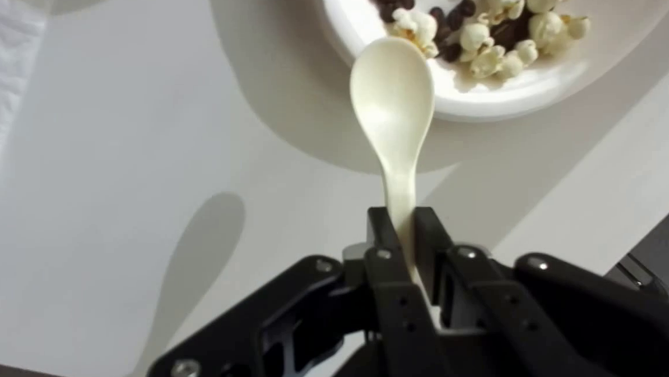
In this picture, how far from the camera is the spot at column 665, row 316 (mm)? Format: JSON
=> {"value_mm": 99}
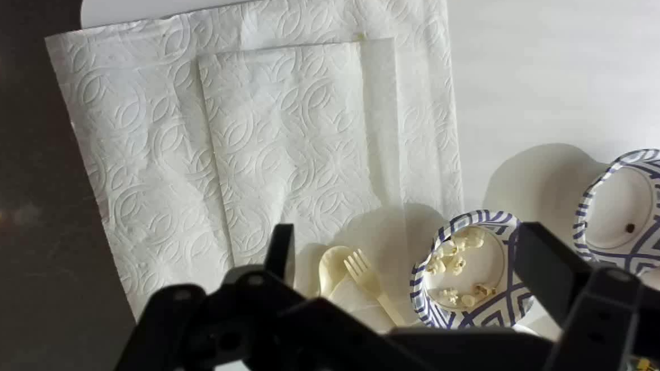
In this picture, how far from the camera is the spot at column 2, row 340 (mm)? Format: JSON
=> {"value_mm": 1109}
